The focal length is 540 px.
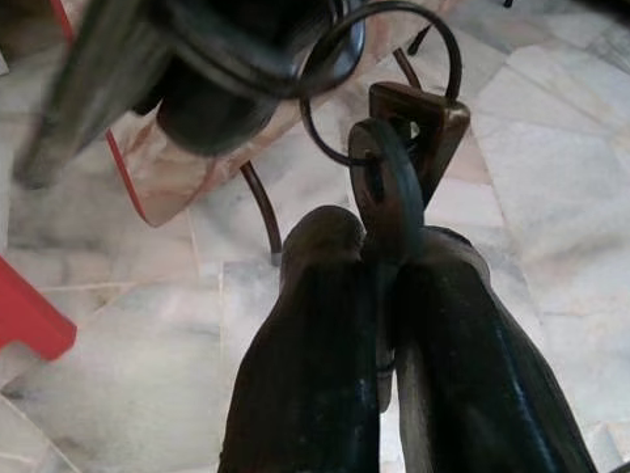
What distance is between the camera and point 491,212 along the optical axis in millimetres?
1062

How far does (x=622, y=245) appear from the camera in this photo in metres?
1.036

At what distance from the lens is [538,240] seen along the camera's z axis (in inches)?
40.58

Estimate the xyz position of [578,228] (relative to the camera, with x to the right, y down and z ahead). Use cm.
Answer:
(53.3, -1.5, 105.4)

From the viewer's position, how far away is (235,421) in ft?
0.214

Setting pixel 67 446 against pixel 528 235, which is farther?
pixel 528 235

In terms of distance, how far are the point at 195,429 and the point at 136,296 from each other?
0.820ft

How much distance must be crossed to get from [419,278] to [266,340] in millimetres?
23

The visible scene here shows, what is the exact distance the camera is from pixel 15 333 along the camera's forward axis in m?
0.765

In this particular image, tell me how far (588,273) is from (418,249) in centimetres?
104.9

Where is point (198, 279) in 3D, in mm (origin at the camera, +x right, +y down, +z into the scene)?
(-203, 75, 944)

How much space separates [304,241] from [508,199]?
1.085 m

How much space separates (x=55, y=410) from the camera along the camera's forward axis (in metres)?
0.816

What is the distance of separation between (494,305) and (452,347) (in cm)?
1.1

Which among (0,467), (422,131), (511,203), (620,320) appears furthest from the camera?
(511,203)

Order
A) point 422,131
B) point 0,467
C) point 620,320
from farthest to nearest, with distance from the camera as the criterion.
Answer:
point 620,320, point 0,467, point 422,131

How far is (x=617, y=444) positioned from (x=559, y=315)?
222 mm

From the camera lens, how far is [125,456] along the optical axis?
0.783m

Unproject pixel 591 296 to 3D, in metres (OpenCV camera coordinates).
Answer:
(0.510, 0.112, 0.965)

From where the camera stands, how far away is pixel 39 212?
1008mm

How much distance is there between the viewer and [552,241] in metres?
1.030

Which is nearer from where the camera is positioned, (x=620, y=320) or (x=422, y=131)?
(x=422, y=131)

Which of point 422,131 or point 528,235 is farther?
point 528,235
